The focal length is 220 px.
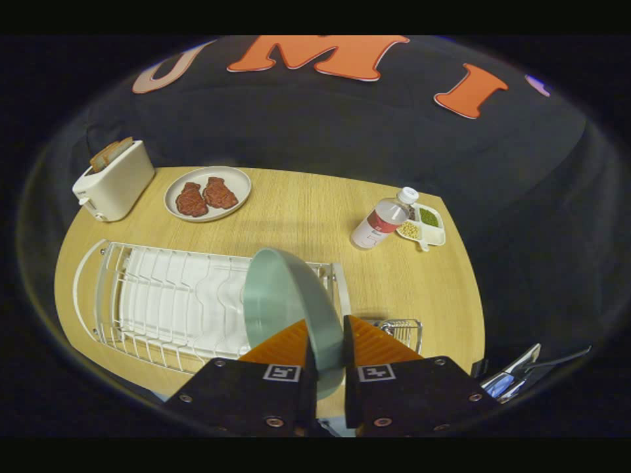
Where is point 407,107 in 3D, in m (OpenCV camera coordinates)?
(0.203, -0.340, 0.372)

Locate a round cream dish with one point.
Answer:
(208,194)

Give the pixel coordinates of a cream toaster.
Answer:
[112,180]

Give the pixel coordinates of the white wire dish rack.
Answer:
(162,302)

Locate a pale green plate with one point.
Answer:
(286, 295)

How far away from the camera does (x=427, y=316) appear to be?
374 millimetres

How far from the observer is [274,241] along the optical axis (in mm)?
404

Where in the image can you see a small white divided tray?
[424,226]

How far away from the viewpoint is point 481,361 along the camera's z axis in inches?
12.78

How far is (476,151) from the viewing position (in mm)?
456

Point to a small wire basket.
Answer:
[401, 328]

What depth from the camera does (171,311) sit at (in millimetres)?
282

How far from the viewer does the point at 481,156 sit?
1.533ft

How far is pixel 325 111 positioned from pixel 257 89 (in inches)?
6.14

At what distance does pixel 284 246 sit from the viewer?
0.403 m

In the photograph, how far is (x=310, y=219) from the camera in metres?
0.451

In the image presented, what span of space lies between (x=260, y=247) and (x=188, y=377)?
1.014 ft

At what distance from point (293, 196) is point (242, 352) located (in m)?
0.373

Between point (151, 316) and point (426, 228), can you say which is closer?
point (151, 316)

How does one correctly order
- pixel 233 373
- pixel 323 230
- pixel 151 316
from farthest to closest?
pixel 323 230, pixel 151 316, pixel 233 373

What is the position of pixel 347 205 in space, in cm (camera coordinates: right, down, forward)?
(7.4, -8.4, 49.6)

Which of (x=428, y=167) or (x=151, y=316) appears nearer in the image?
(x=151, y=316)

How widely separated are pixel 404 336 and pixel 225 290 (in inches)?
12.36
